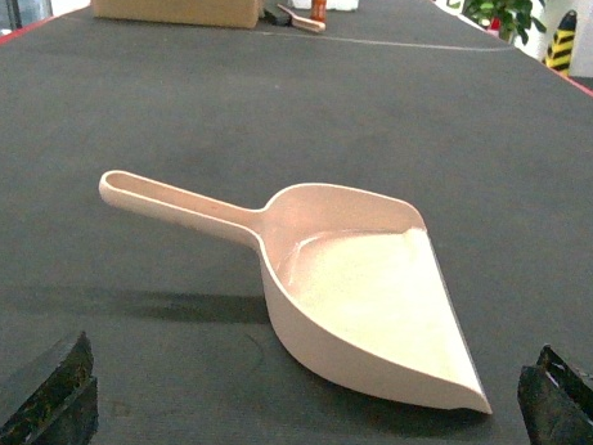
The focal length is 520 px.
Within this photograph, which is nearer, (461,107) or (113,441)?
(113,441)

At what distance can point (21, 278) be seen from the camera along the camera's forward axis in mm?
416

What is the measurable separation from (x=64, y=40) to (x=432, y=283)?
111.9cm

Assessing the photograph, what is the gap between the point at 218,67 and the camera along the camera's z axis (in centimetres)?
111.4

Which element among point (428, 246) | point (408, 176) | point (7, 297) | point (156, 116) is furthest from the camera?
point (156, 116)

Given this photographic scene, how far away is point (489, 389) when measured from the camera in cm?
34.9

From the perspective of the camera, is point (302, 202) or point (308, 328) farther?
point (302, 202)

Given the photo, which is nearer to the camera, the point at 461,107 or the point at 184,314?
the point at 184,314

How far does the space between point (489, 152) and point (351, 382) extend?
20.28 inches

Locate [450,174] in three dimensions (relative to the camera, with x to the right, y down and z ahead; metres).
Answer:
(0.199, -0.063, 0.671)

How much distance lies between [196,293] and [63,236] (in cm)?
15.5

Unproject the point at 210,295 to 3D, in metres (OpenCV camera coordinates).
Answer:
(-0.070, 0.059, 0.418)

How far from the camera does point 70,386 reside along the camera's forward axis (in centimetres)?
8.7

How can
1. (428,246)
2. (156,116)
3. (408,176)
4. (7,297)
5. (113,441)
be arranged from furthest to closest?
(156,116) > (408,176) > (428,246) > (7,297) > (113,441)

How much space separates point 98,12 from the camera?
1.42 m

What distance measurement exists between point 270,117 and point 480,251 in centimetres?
44.2

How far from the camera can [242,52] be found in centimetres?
125.4

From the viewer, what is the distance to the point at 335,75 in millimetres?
1080

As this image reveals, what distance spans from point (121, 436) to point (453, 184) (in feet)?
1.59

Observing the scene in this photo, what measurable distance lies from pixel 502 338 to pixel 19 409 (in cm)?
38.2

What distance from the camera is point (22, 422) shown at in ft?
0.24

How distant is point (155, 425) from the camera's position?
309 millimetres

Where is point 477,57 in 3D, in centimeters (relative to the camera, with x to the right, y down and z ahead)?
(44.9, -41.1, 128.8)
